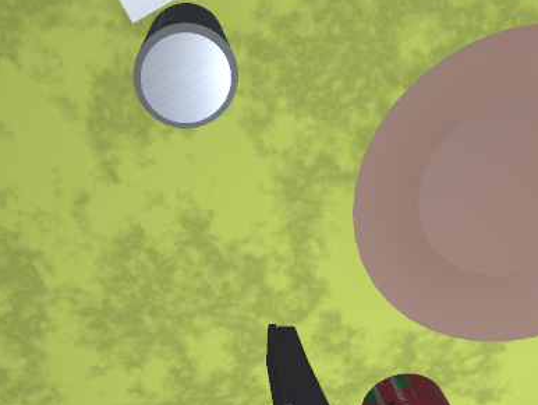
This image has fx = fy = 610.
Query: Relative to my gripper, is the can at column 186, row 67 on the left or the right?
A) right B) left
Result: A)
Query: In gripper coordinates, how is point column 38, row 365 offset from the fingertips?
A) right: 0.12 m, down: 0.24 m and forward: 0.30 m B) right: 0.12 m, up: 0.24 m and forward: 0.30 m C) left: 0.12 m, up: 0.24 m and forward: 0.30 m D) left: 0.12 m, down: 0.24 m and forward: 0.30 m
Result: D)
Query: Are my fingertips within 0.2 m of the plate at column 509, row 185?
A) No B) Yes
Result: A)
